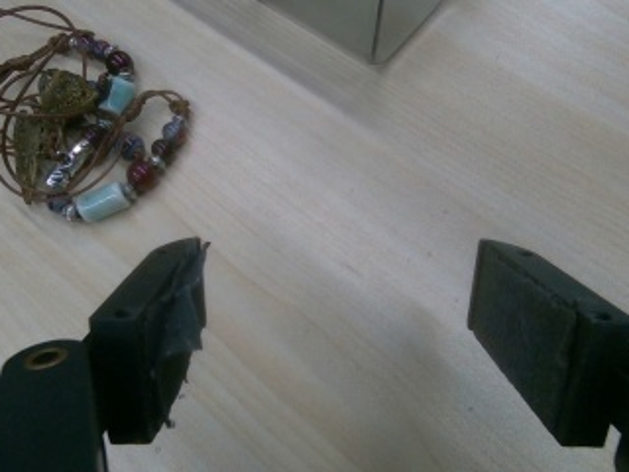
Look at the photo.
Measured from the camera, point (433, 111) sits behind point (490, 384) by three centimetres.
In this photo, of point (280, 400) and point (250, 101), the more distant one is point (250, 101).
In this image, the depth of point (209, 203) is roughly fourteen centimetres.
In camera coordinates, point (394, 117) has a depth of fifteen centimetres.
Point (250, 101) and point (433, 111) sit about seven centimetres from each other.
